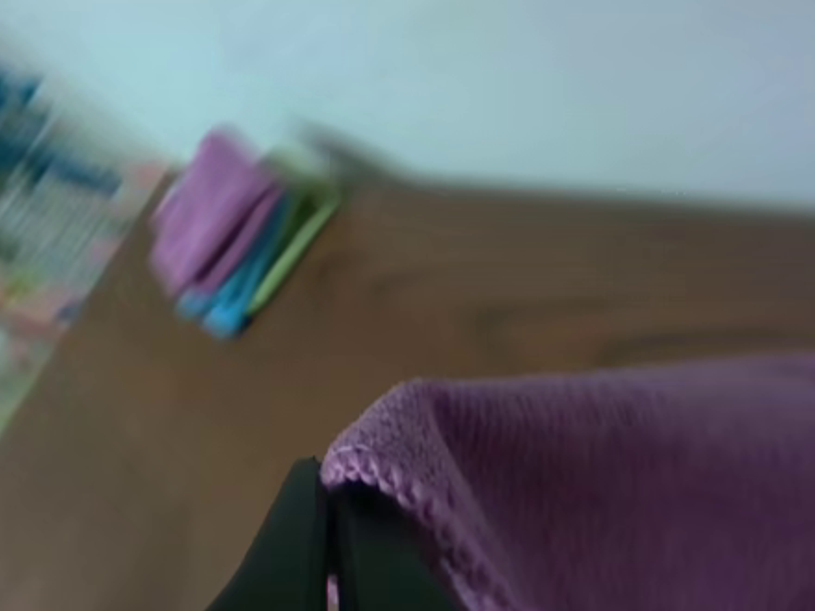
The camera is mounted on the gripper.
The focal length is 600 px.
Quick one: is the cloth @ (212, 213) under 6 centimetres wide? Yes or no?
no
